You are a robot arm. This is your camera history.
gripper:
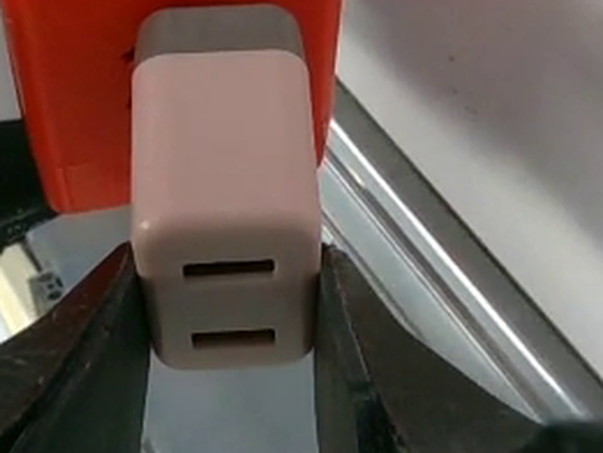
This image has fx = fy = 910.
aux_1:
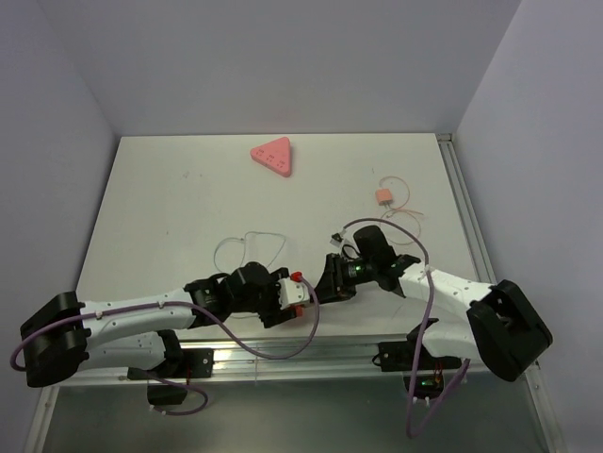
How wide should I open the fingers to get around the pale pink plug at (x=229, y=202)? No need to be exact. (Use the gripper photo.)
Approx. 25mm.

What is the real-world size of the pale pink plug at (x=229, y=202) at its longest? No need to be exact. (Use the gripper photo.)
Approx. 55mm.

